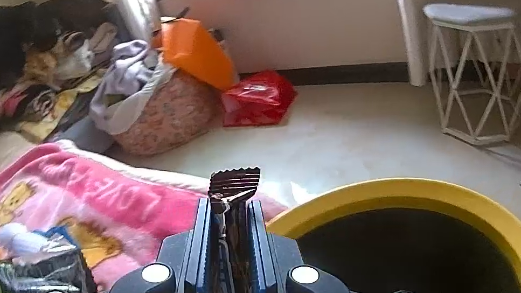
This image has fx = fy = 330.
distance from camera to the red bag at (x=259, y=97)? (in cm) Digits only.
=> 148.3
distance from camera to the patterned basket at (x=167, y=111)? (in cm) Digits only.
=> 151.4
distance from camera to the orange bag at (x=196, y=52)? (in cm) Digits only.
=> 151.9
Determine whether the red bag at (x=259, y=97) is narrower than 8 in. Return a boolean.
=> False
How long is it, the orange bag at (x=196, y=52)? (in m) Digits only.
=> 0.416
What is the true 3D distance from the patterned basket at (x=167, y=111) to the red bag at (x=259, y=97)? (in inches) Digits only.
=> 16.8
